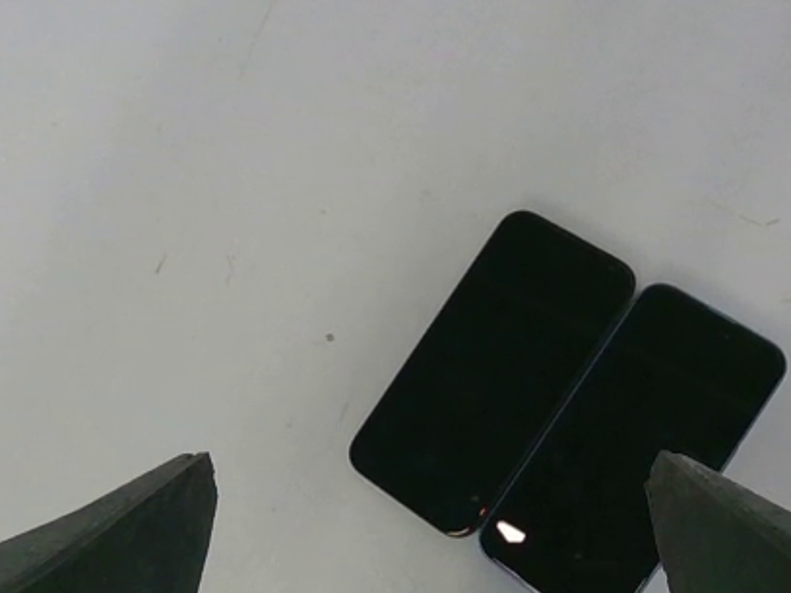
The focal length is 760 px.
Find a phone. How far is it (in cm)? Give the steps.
Location: (683, 378)
Edge pixels: (539, 591), (724, 316)
Size in pixels = √((724 - 539)² + (591 - 316)²) = 331 px
Real size ≈ 14.4 cm
Depth = focal length · real size / size in pixels = 760 · 14.4 / 331 = 33.1 cm
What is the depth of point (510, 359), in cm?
34.6
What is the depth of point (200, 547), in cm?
14.3
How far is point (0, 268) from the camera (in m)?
0.418
